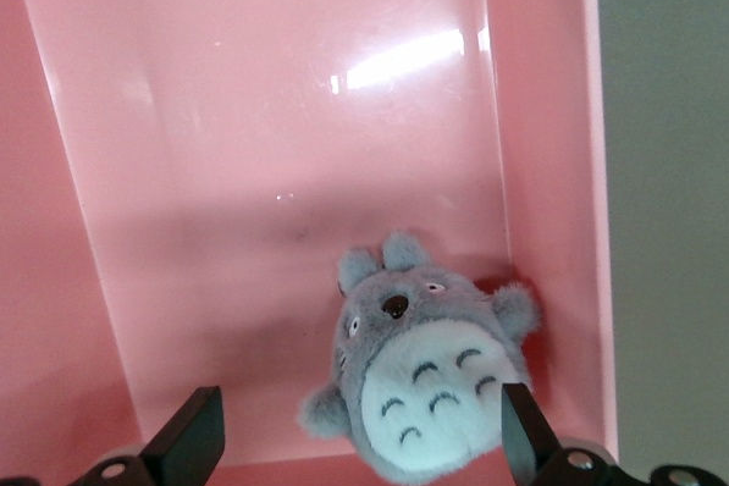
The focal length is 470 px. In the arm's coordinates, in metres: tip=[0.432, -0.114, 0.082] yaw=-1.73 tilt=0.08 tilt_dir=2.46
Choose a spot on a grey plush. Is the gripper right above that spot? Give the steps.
Grey plush: at (421, 386)
Spot straight below the gripper: (368, 357)
Offset right in the picture ~ 0.021 m
Offset up in the picture ~ -0.008 m
Picture right, in the arm's axes = (cos(yaw), sin(yaw)) = (cos(-1.73), sin(-1.73)) = (-0.159, -0.987)
Picture up, in the arm's axes = (-sin(yaw), cos(yaw)) = (0.987, -0.159)
Move = offset right * picture right + offset up * picture up = 0.021 * (-0.159, -0.987) + (-0.008) * (0.987, -0.159) = (-0.011, -0.019) m
New position = tip + move = (0.432, -0.114) + (-0.011, -0.019) = (0.421, -0.133) m
Distance to move = sqrt((-0.011)**2 + (-0.019)**2) = 0.022 m
Lined up (within 0.02 m)? 0.022 >= 0.02, so no
